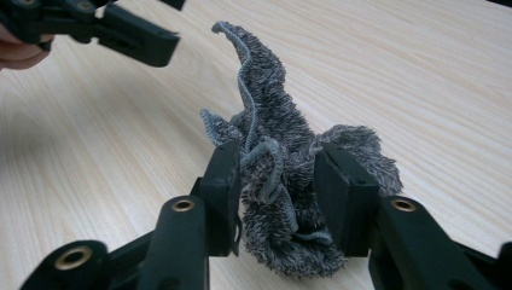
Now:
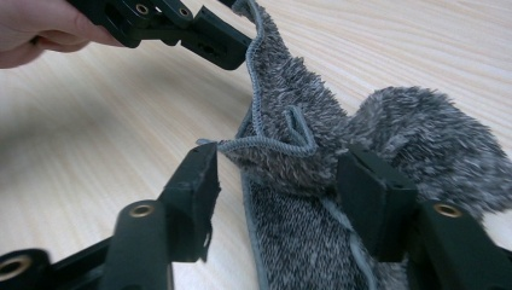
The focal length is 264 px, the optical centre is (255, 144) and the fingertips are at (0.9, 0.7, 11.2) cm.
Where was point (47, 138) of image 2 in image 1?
[29, 142]
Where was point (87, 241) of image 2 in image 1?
[49, 242]
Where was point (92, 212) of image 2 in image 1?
[59, 215]
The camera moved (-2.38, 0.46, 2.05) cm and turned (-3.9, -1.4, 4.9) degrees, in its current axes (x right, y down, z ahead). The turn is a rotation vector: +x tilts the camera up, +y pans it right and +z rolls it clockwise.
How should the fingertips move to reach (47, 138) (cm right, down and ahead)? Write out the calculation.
Same point in image 1: (29, 142)
Lens distortion: small
Corrected for the turn = (29, 142) rotated by (3.9, 1.4, -4.9) degrees = (40, 143)
Parallax in x = 40 - 47 = -7 px, too small to triangulate
Estimated depth ≈ 22.4 cm
Right of the camera ≈ -17.9 cm
Down from the camera ≈ -0.5 cm
Offset = (right, down, depth) - fingertips = (-17.9, -0.5, 22.4) - (0.9, 0.7, 11.2) = (-18.8, -1.2, 11.2) cm
Is that point where the fingertips would close? no
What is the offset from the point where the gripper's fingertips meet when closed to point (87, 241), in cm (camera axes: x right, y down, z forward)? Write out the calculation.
Same point in image 1: (49, 242)
Lens distortion: small
Corrected for the turn = (49, 242) rotated by (3.9, 1.4, -4.9) degrees = (72, 237)
Parallax in x = 72 - 87 = -15 px
Pixels from centre = 72 - 255 = -183 px
Depth = (focal length * move right - pixels from centre * move ahead) / parallax = (264 * (-2.38) - (-183) * 2.05) / (-15) = (-628.32 - (-375.15)) / (-15) = -253.17 / (-15) = 16.9 cm
Right of the camera ≈ -10.9 cm
Down from the camera ≈ 6.3 cm
Offset = (right, down, depth) - fingertips = (-10.9, 6.3, 16.9) - (0.9, 0.7, 11.2) = (-11.8, 5.6, 5.7) cm
Is that point where the fingertips would close? no
